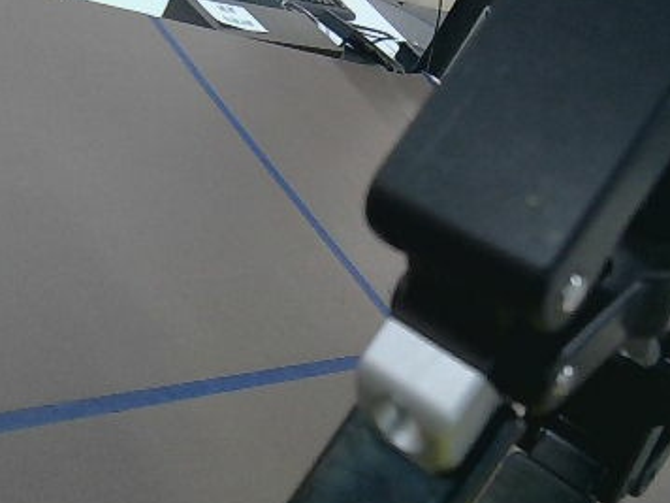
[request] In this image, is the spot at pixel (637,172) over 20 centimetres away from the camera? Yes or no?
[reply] no
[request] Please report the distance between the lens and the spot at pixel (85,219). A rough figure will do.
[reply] around 52 centimetres
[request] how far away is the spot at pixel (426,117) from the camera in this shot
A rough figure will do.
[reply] around 13 centimetres
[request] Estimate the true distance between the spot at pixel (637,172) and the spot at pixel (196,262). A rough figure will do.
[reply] around 44 centimetres
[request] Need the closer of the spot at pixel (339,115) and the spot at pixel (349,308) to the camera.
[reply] the spot at pixel (349,308)
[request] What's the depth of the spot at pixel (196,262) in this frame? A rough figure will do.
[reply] around 54 centimetres
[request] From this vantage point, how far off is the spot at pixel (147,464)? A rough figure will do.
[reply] around 40 centimetres
